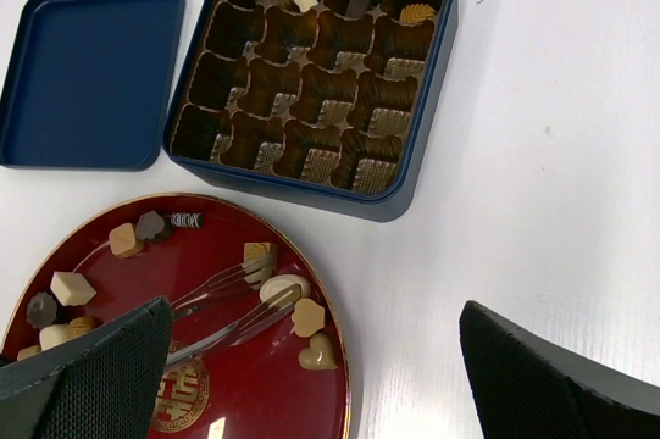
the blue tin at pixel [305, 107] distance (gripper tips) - 25.6cm
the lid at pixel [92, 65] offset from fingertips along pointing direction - 35.4cm
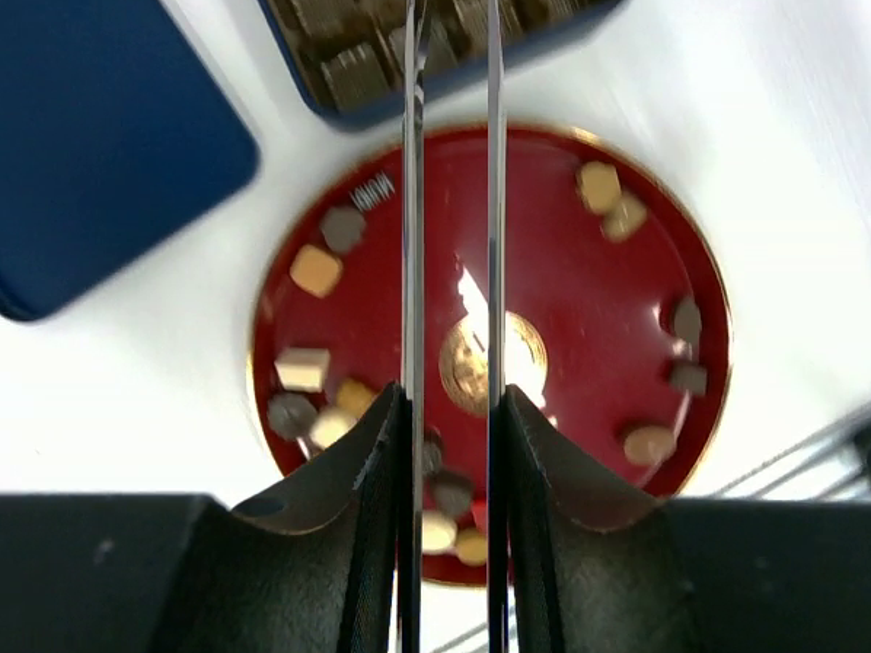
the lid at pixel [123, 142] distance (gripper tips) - 30.1cm
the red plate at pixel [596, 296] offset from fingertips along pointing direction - 17.2cm
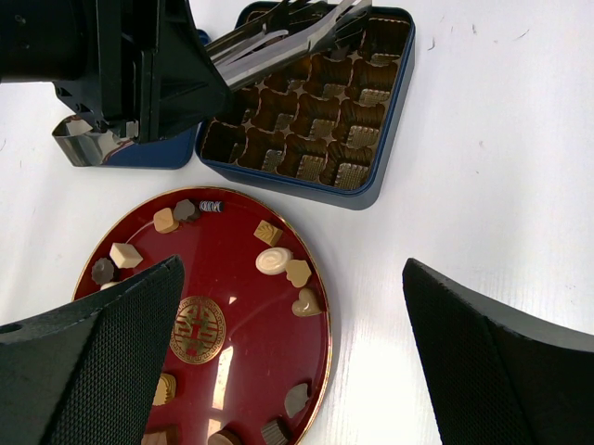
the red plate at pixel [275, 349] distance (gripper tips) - 23.2cm
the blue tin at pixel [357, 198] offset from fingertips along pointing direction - 14.2cm
